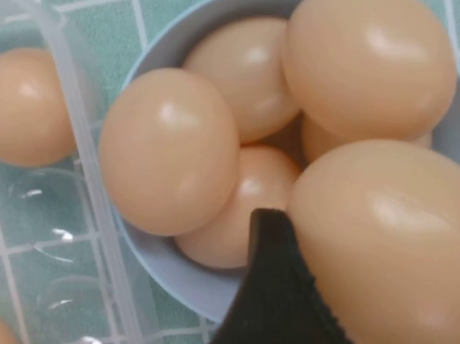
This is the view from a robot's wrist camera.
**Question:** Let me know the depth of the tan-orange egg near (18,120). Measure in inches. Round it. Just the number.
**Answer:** 7

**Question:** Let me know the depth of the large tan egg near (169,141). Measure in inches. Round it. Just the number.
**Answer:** 6

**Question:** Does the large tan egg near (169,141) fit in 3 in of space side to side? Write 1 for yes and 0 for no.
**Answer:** 1

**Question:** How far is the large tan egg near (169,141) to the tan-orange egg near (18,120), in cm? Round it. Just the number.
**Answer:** 7

